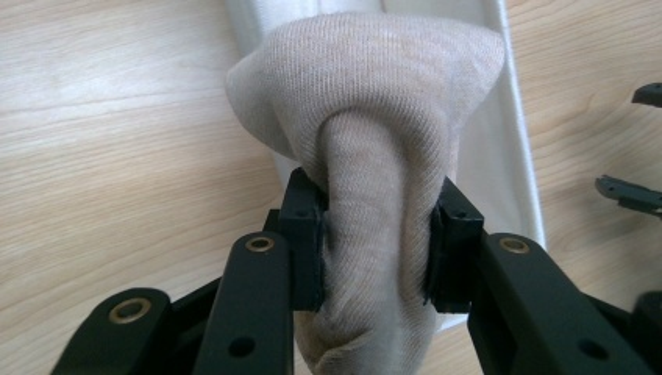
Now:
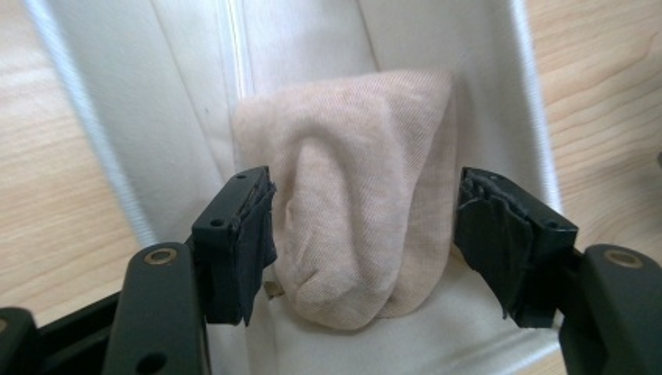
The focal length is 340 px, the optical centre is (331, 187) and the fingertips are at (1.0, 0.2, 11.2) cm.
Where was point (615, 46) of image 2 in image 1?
[565, 102]
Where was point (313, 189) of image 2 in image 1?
[363, 197]
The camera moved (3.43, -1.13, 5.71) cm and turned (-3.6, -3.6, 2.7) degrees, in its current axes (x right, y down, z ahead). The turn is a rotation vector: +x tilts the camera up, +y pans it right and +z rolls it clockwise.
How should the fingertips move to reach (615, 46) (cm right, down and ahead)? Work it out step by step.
Match in image 1: (565, 102)
Lens distortion: small
With the camera's turn undone = (565, 102) rotated by (3.6, 3.6, -2.7) degrees = (598, 62)
Parallax in x = 598 - 615 = -17 px
Pixels from centre = 598 - 331 = 267 px
Depth = (focal length * move right - pixels from centre * move ahead) / parallax = (340 * 3.43 - 267 * 5.71) / (-17) = (1166.2 - 1524.57) / (-17) = -358.37 / (-17) = 21.1 cm
Right of the camera: about 17.8 cm
Down from the camera: about -8.9 cm
Offset = (right, down, depth) - fingertips = (17.8, -8.9, 21.1) - (1.0, 0.2, 11.2) = (16.8, -9.1, 9.9) cm
Between the fingers? no
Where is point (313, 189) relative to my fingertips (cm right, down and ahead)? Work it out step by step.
Match in image 1: (363, 197)
Lens distortion: small
With the camera's turn undone = (363, 197) rotated by (3.6, 3.6, -2.7) degrees = (385, 174)
Parallax in x = 385 - 313 = 72 px
Pixels from centre = 385 - 331 = 54 px
Depth = (focal length * move right - pixels from centre * move ahead) / parallax = (340 * 3.43 - 54 * 5.71) / 72 = (1166.2 - 308.34) / 72 = 857.86 / 72 = 11.9 cm
Right of the camera = (x - centre x) * depth / focal length = (313 - 331) * 11.9 / 340 = -0.6 cm
Down from the camera = (y - centre y) * depth / focal length = (189 - 187) * 11.9 / 340 = 0.1 cm
Offset = (right, down, depth) - fingertips = (-0.6, 0.1, 11.9) - (1.0, 0.2, 11.2) = (-1.6, -0.1, 0.7) cm
Between the fingers? maybe
